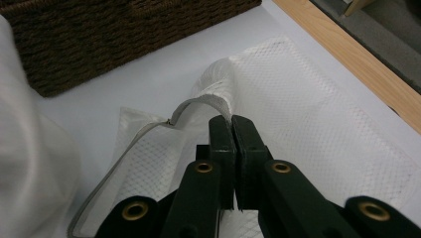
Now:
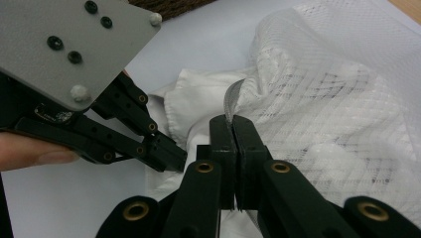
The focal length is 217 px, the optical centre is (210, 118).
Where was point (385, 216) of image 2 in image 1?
on the gripper
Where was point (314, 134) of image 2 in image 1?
hidden
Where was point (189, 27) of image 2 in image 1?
[150, 67]
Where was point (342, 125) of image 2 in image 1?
hidden
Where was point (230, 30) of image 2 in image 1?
[186, 69]
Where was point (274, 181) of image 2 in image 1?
on the gripper
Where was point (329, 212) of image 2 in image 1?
on the gripper
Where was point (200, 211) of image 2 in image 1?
on the gripper
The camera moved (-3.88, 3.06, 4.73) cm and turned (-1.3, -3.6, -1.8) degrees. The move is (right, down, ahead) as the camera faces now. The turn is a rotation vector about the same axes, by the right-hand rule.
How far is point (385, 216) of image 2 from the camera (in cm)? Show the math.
In image 1: it moves with the camera, so can't triangulate
Depth by eye ≈ 5.2 cm
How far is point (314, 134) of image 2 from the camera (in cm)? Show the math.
In image 1: hidden, so can't triangulate
Depth by eye ≈ 19.0 cm
